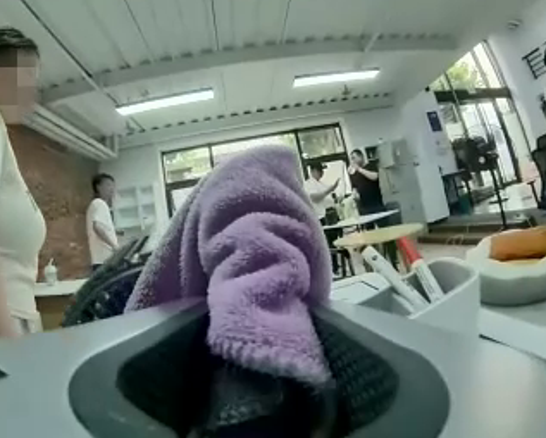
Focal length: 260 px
The additional distance from the camera to the spot at column 384, row 81, beyond the spot at column 166, row 73, is 1.55 metres.
Looking at the spot at column 162, row 59 and the spot at column 450, row 193, what sits nearer the lens is the spot at column 162, row 59.
Relative to the camera, the spot at column 322, row 150 sits at a depth of 4.48 metres.
Judging by eye, the spot at column 198, row 92 is 2.65 metres from the camera.
The picture puts the spot at column 371, row 30 at a depth of 2.48 metres.
Between the spot at column 322, row 150 and the spot at column 166, row 73, the distance is 2.97 metres.
